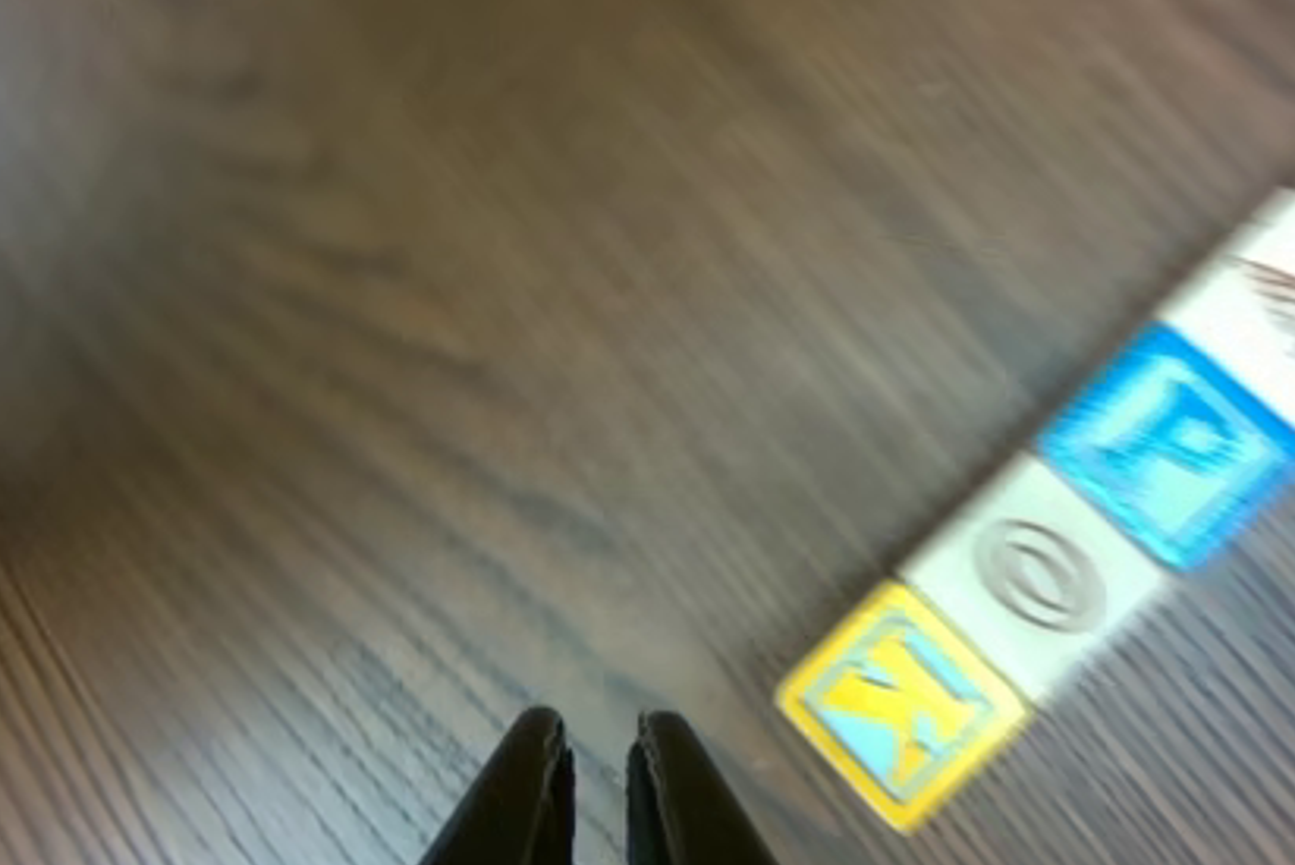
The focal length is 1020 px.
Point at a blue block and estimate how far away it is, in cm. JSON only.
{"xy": [1173, 448], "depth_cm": 16.7}
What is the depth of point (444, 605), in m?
0.22
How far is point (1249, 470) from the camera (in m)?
0.16
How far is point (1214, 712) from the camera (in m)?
0.18
